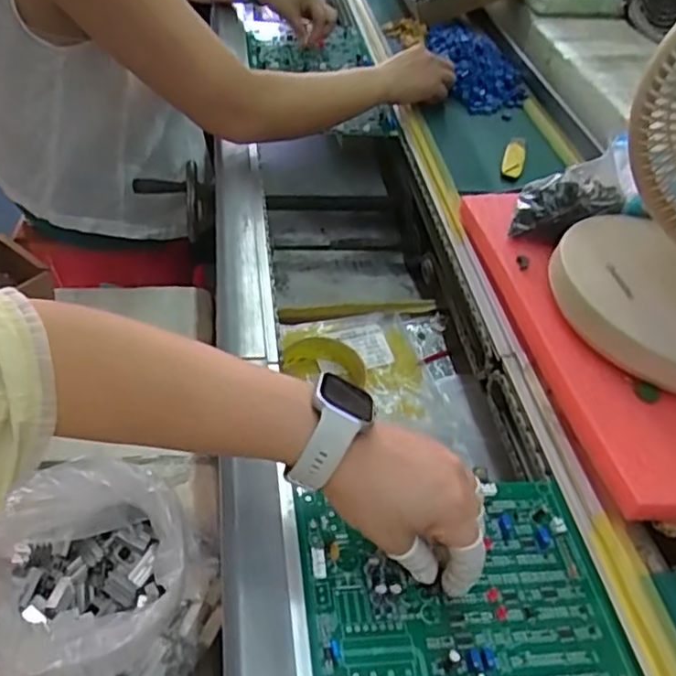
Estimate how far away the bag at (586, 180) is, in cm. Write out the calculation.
Opposite edges: (508, 235), (641, 200)
True size ≈ 12.8 cm
Size in pixels = sqrt((641 - 508)^2 + (235 - 200)^2) = 138 px
Focal length ≈ 650 px
Distance = focal length * true size / size in pixels = 650 * 12.8 / 138 = 60.3 cm
